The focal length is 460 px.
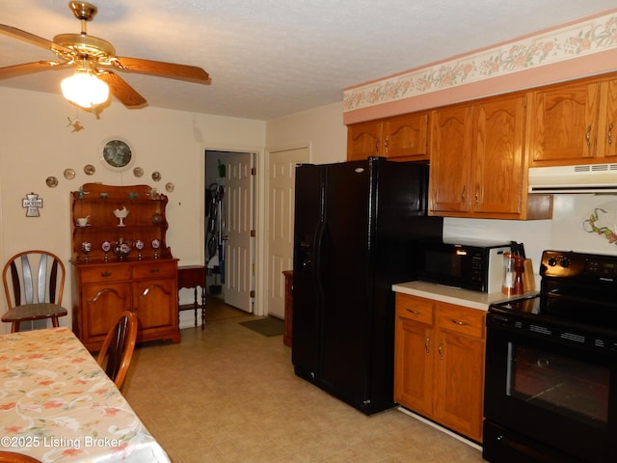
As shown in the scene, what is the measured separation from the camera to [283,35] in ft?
8.55

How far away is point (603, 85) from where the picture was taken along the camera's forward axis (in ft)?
7.59

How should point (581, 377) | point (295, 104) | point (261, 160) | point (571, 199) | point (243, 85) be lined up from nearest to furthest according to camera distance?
1. point (581, 377)
2. point (571, 199)
3. point (243, 85)
4. point (295, 104)
5. point (261, 160)

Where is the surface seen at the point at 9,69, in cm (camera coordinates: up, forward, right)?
(81, 227, -149)

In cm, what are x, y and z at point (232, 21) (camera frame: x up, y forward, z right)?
(112, 244, -41)

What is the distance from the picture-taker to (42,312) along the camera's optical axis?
376 centimetres

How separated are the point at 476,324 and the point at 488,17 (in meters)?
1.65

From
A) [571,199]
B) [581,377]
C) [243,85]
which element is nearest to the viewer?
[581,377]

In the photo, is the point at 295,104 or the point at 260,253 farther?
the point at 260,253

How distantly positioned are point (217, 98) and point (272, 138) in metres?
1.22

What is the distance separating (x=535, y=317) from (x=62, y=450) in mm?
2096

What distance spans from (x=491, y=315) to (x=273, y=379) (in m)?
1.89

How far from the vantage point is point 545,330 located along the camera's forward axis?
2244mm

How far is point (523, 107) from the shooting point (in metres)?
2.64

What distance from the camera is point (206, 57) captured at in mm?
3041

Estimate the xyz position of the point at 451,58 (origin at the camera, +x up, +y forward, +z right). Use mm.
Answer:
(1136, 2986, 940)

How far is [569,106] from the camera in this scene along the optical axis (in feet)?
8.02

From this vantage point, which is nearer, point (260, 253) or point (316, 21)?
point (316, 21)

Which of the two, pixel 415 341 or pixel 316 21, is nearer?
pixel 316 21

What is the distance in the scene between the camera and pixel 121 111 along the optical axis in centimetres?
457

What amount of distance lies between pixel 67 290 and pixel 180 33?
9.61 ft

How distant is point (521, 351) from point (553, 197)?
3.39 feet

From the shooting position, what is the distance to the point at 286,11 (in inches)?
89.8
